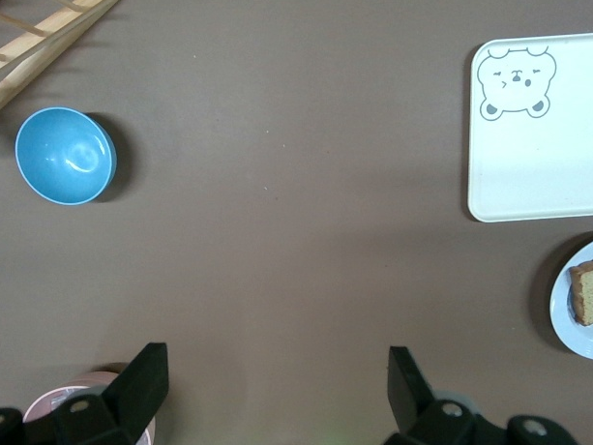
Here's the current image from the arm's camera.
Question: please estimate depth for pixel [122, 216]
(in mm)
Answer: 600

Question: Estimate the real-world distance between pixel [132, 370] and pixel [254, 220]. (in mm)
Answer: 476

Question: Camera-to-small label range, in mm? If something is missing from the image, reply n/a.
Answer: n/a

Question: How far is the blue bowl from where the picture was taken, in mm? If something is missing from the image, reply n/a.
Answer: 569

